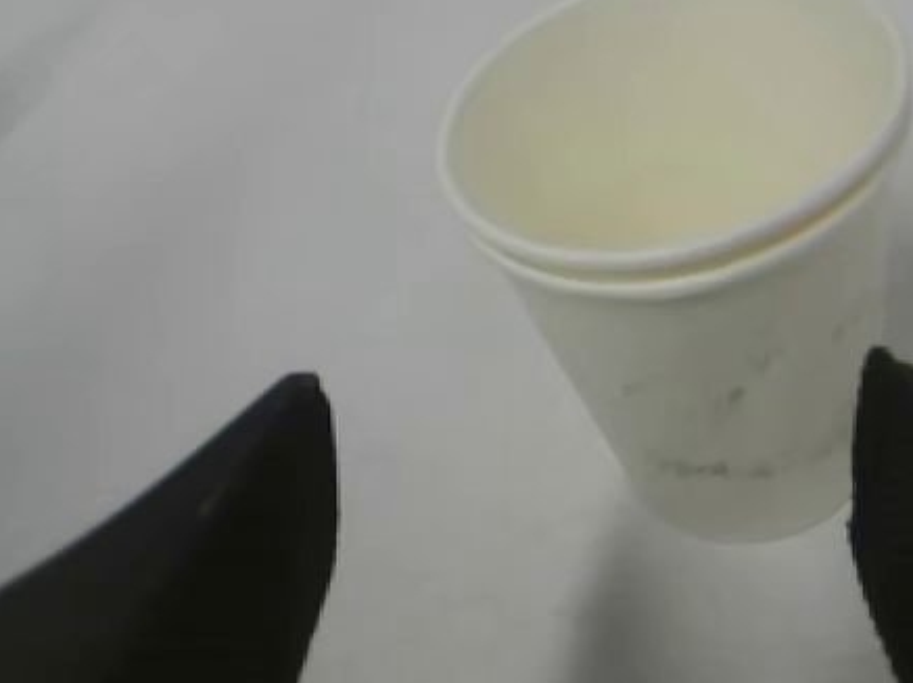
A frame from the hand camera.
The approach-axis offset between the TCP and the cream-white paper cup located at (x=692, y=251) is 1.8 centimetres.
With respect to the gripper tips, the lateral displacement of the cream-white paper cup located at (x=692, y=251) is 1.3 centimetres right.
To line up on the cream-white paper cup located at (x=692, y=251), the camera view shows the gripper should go up.
